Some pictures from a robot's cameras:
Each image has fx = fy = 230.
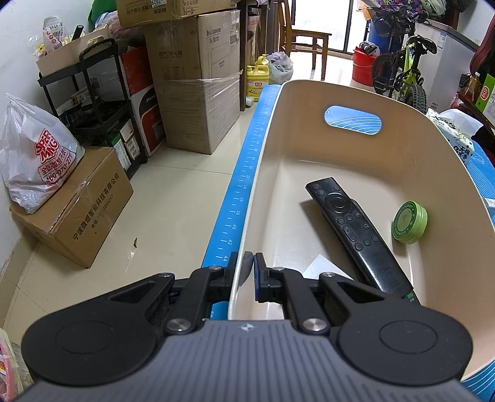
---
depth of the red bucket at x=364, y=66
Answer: 62.0 in.
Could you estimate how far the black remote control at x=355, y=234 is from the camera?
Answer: 8.0 in.
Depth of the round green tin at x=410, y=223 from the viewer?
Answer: 8.2 in.
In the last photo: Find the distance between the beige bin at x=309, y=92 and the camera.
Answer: 9.9 in.
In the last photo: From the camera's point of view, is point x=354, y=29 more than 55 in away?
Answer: Yes.
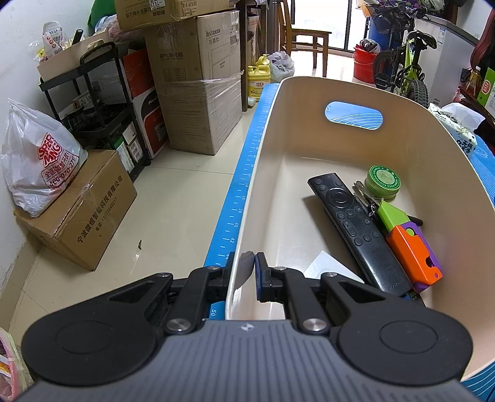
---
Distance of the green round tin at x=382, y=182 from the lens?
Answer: 10.2 in.
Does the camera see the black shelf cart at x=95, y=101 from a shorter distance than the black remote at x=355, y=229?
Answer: No.
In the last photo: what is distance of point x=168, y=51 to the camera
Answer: 26.7 in.
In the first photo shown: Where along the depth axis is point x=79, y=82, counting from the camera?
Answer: 28.6 in.
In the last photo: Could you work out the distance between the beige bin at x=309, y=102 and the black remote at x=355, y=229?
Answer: 6.4 in.
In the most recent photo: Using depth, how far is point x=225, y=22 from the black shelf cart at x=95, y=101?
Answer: 22.7 in.
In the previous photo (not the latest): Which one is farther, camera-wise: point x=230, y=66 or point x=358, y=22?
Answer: Point x=358, y=22.
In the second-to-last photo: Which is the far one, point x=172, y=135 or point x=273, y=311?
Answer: Point x=172, y=135.
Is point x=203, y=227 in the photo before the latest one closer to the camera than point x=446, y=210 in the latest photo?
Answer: No.
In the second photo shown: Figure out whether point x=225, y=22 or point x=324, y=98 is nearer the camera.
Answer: Point x=324, y=98.
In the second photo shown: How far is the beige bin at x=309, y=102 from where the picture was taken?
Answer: 10.2 in.
